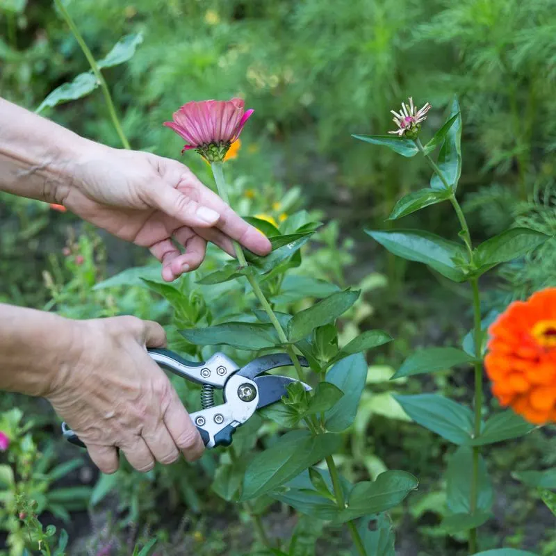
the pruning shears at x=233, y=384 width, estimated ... 7.1 cm
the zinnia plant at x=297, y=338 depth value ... 79.9 cm
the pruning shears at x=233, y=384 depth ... 85.1 cm
